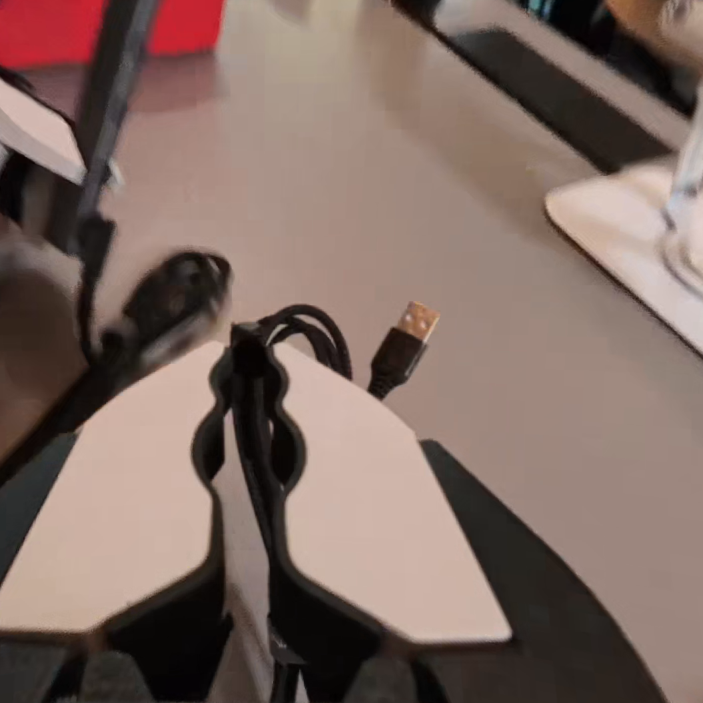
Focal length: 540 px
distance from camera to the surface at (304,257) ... 35 cm
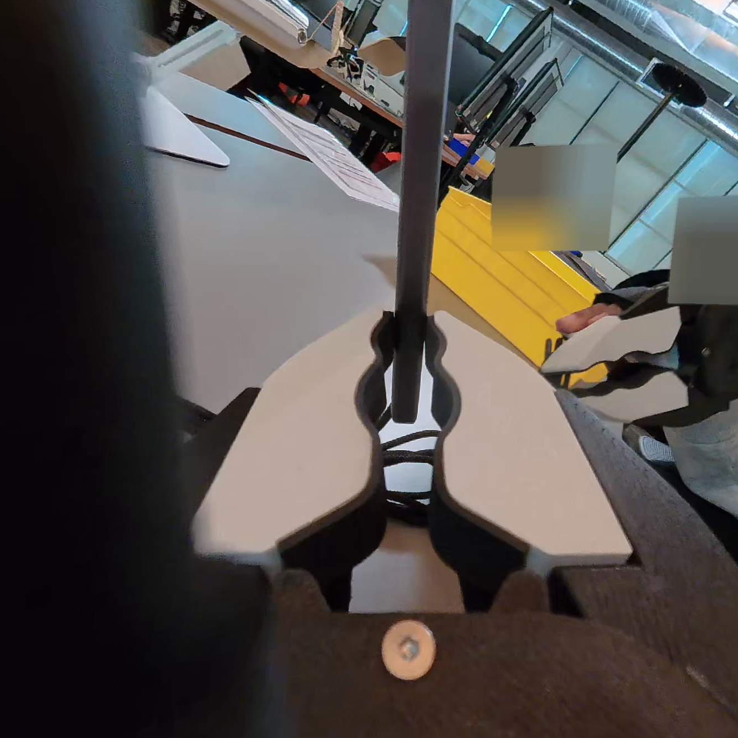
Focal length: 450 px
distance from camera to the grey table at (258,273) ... 34 cm
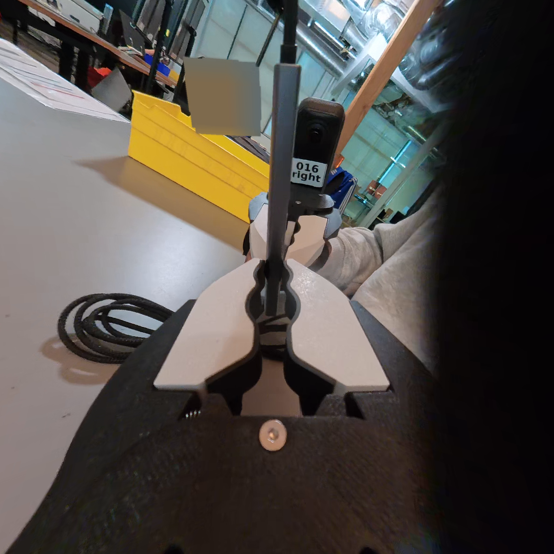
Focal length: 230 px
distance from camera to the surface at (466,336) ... 20 cm
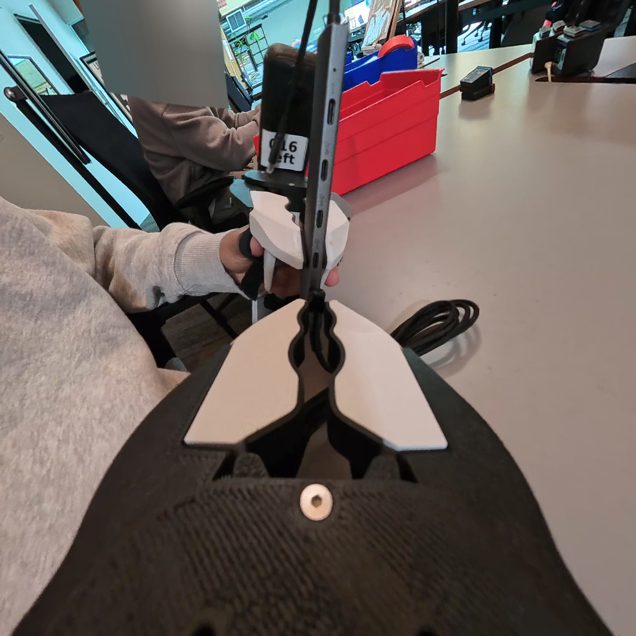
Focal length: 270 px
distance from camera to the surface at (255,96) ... 365 cm
